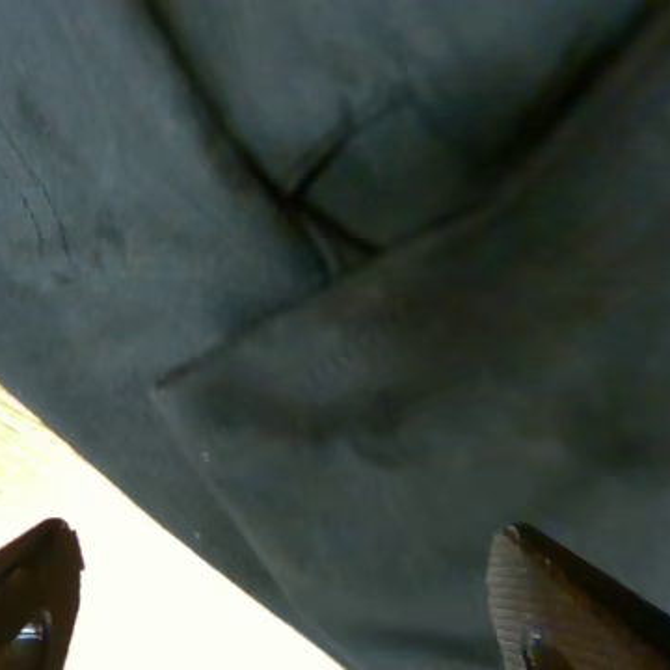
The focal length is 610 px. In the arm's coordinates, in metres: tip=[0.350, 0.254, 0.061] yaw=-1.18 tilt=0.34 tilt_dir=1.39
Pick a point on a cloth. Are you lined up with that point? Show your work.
Cloth: at (579, 363)
Where the gripper would land: (353, 413)
Offset right in the picture ≈ 0.051 m
Offset up in the picture ≈ 0.017 m
Picture right, in the arm's axes = (cos(yaw), sin(yaw)) = (cos(-1.18), sin(-1.18)) = (0.381, -0.925)
Picture up, in the arm's axes = (-sin(yaw), cos(yaw)) = (0.925, 0.381)
Move = offset right * picture right + offset up * picture up = 0.051 * (0.381, -0.925) + 0.017 * (0.925, 0.381) = (0.035, -0.041) m
Target = tip + move = (0.350, 0.254) + (0.035, -0.041) = (0.385, 0.213) m
Distance to move = sqrt(0.035^2 + (-0.041)^2) = 0.054 m
Lined up (within 0.02 m)? 0.054 >= 0.02, so no
